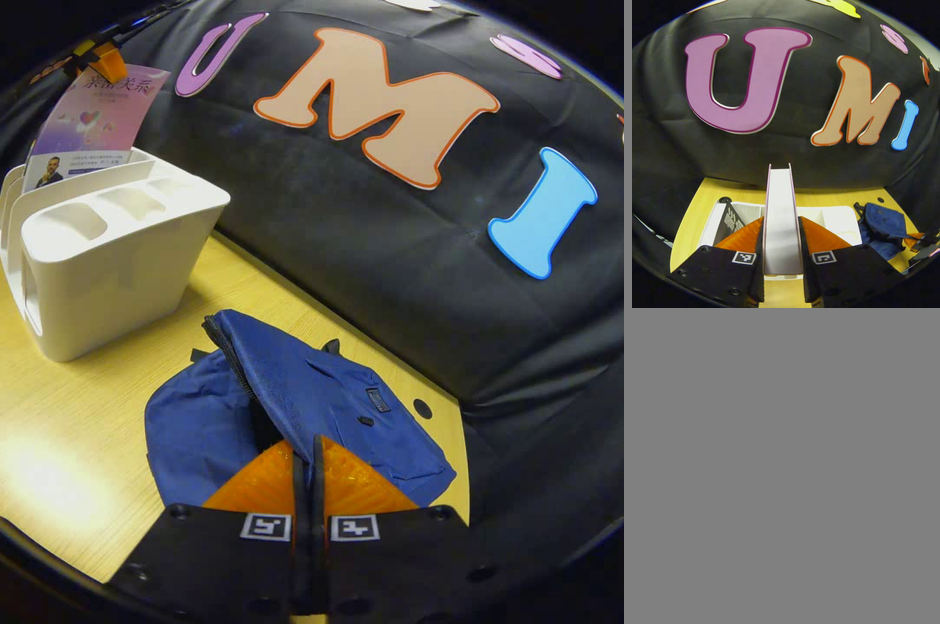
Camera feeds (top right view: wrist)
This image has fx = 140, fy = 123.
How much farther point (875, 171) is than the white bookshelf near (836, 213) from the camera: 23.7 cm.
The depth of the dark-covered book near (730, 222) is 22.4 cm.
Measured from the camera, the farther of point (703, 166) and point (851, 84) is point (703, 166).
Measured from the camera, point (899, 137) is 47.3 cm away.
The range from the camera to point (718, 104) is 28.1 cm.
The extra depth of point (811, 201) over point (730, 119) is 26.9 cm.
